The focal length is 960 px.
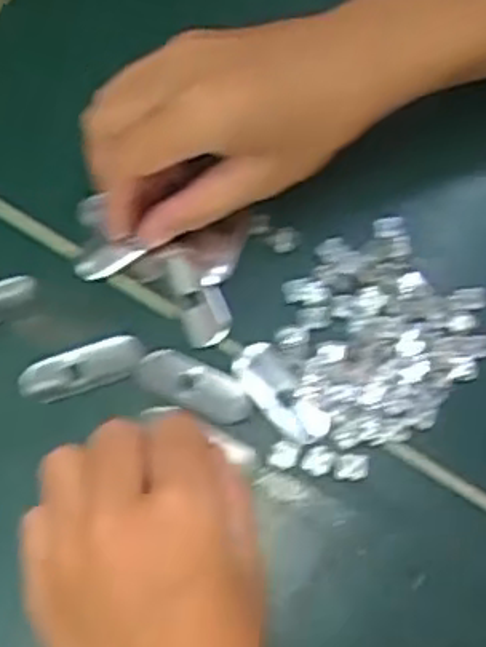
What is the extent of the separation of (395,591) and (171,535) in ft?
0.366

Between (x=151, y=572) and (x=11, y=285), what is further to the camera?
(x=11, y=285)

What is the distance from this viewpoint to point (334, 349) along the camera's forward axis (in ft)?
1.357

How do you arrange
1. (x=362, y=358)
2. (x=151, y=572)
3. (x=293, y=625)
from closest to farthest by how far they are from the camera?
(x=151, y=572), (x=293, y=625), (x=362, y=358)

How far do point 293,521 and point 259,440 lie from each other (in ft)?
0.123

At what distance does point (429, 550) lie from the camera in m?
0.381

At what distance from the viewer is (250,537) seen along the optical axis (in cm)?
34.6

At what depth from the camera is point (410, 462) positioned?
396 millimetres

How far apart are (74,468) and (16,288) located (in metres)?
0.108

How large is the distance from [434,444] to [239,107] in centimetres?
15.9

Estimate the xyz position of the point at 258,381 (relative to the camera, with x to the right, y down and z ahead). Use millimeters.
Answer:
(6, 25, 407)

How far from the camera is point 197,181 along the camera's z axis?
40.5cm

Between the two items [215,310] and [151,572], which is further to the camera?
[215,310]

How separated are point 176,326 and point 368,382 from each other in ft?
0.282

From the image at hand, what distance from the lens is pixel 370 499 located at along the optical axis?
0.388 meters

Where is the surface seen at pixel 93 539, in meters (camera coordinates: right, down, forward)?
(-0.050, 0.073, 0.316)

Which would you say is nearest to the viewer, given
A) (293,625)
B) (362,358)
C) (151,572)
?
(151,572)

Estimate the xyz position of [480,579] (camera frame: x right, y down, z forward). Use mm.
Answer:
(94, 101, 378)

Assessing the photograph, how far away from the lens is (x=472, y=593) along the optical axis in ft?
1.234

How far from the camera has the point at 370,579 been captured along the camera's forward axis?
0.376 m

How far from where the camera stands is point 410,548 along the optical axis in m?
0.381

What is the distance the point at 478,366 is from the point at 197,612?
173 mm

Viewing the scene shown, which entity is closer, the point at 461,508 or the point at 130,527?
the point at 130,527
